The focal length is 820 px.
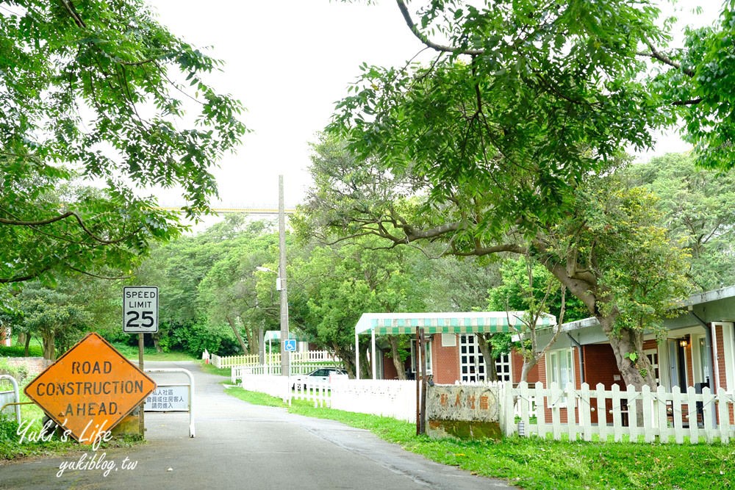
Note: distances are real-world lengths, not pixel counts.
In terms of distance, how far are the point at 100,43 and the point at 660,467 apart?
9.91 metres

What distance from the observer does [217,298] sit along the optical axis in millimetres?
56281

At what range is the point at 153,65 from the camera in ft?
39.8

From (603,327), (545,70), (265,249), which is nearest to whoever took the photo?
(545,70)

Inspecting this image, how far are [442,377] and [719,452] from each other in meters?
20.8

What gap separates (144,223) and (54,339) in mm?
37626

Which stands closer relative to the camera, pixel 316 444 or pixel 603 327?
pixel 316 444

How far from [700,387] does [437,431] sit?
10291 millimetres

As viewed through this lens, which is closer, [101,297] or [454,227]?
[454,227]

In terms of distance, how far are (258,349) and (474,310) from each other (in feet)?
113

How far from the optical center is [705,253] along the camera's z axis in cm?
3366

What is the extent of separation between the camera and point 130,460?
11.6 metres

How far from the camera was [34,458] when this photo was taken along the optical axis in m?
12.1

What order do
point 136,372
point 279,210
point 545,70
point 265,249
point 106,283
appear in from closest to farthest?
point 545,70 → point 136,372 → point 279,210 → point 106,283 → point 265,249

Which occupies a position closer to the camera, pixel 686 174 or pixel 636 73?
pixel 636 73

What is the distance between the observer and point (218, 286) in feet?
192

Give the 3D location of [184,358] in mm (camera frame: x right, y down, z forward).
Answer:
(-16829, 10429, 75938)

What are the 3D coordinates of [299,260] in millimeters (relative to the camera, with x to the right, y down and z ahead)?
(-3787, 860, 45906)

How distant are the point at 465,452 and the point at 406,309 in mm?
28534

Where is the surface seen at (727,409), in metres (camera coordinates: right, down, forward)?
(6.46, 2.96, 14.80)

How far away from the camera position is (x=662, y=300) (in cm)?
1839

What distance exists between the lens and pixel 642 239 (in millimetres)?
18484

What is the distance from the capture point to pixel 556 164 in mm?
10758
